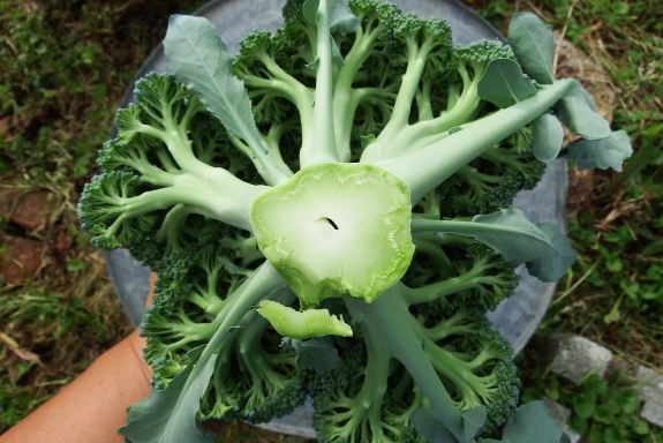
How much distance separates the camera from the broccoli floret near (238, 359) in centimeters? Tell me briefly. 40.7 cm, roughly.
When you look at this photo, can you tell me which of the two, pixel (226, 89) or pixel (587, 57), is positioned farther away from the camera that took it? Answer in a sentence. The more distant is pixel (587, 57).
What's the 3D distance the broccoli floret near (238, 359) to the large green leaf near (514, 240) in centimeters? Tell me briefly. Estimated: 16.0 cm.
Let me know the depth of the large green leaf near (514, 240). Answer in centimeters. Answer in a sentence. I'd say 37.2 cm.
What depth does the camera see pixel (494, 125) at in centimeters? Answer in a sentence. It's roughly 36.7 cm from the lens.
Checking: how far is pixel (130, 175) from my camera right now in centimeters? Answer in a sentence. It's roughly 39.7 cm from the lens.
